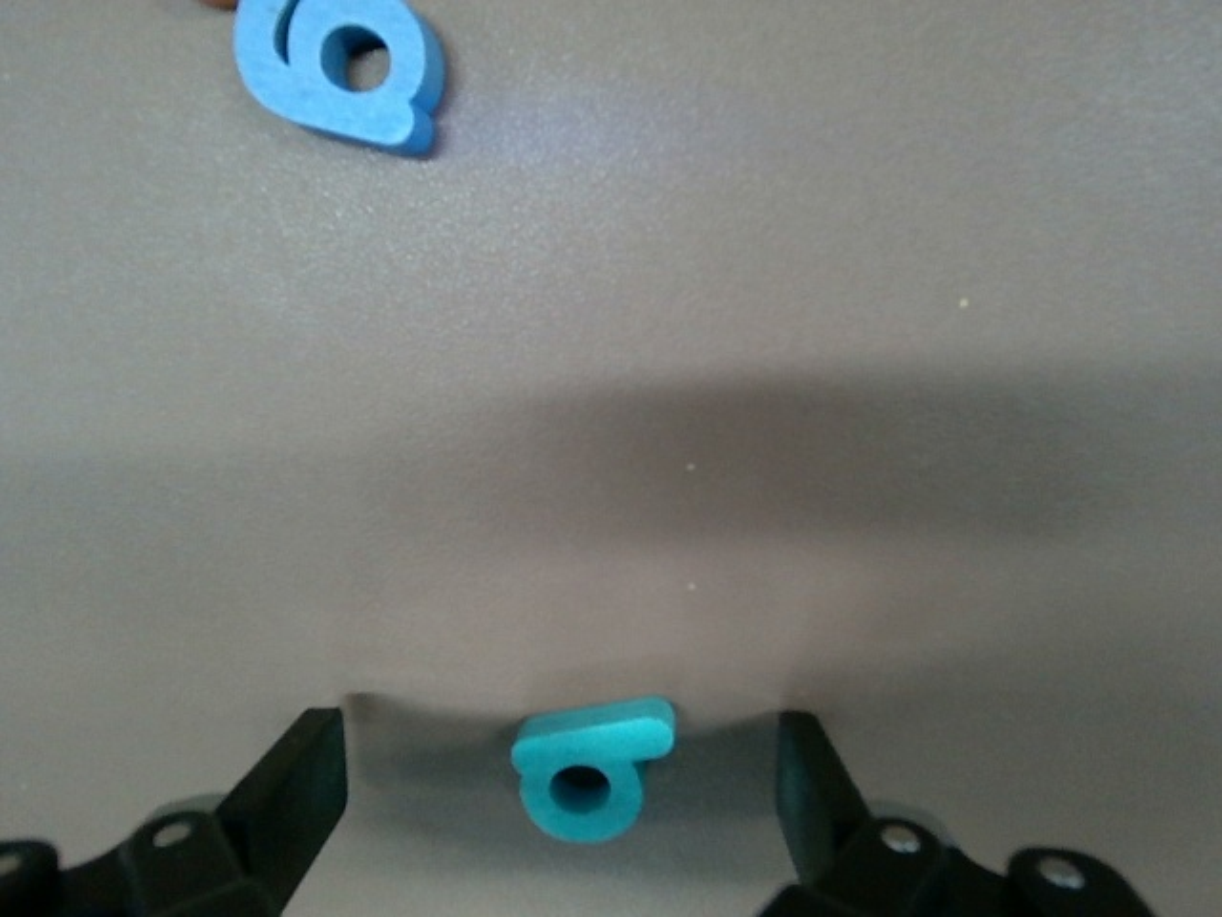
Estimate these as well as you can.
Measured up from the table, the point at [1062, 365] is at 0.0 centimetres.
